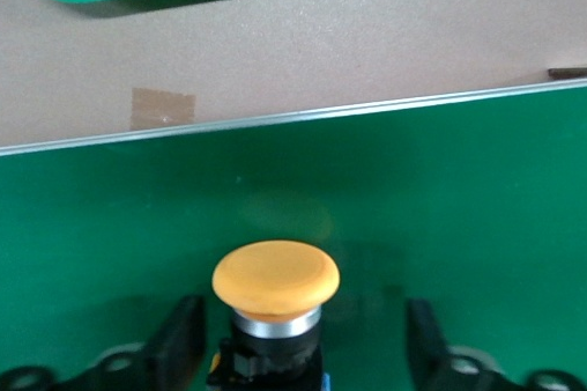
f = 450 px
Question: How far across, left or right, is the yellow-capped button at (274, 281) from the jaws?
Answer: 0.008 meters left

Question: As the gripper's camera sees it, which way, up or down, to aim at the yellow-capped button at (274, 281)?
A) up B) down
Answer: A) up

